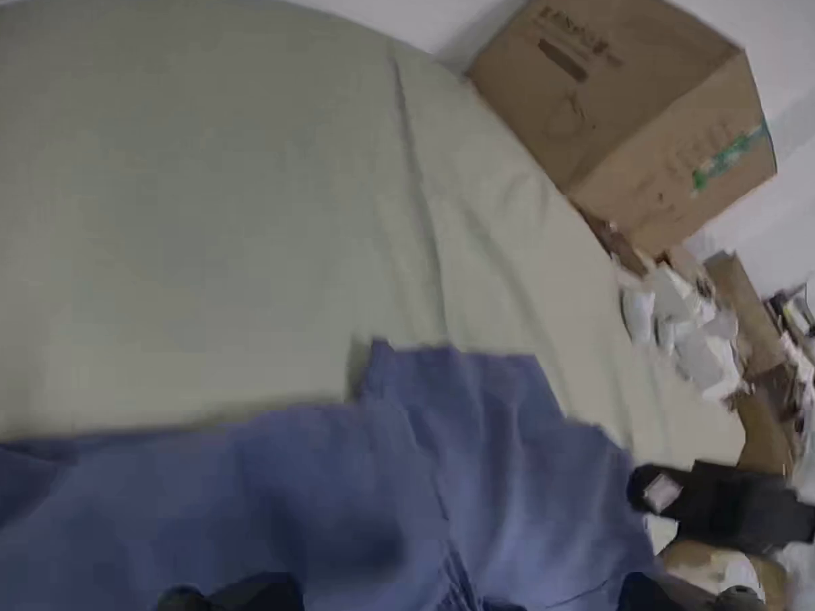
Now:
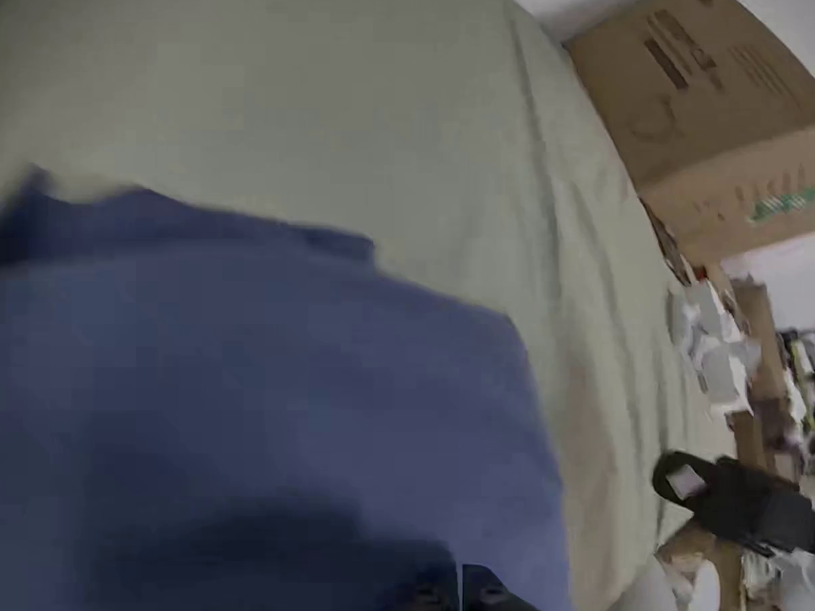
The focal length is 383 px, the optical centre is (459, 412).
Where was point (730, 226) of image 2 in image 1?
[674, 203]
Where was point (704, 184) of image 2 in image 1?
[633, 168]
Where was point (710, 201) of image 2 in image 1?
[645, 183]
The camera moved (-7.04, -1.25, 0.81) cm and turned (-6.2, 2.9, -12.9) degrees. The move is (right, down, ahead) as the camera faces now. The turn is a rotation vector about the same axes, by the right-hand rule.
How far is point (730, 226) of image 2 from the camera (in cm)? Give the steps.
Match in image 1: (674, 203)
Lens distortion: too large to triangulate
Depth by eye: about 78.0 cm
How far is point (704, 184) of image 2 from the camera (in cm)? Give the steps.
Match in image 1: (633, 168)
Lens distortion: too large to triangulate
Depth by eye: about 62.6 cm
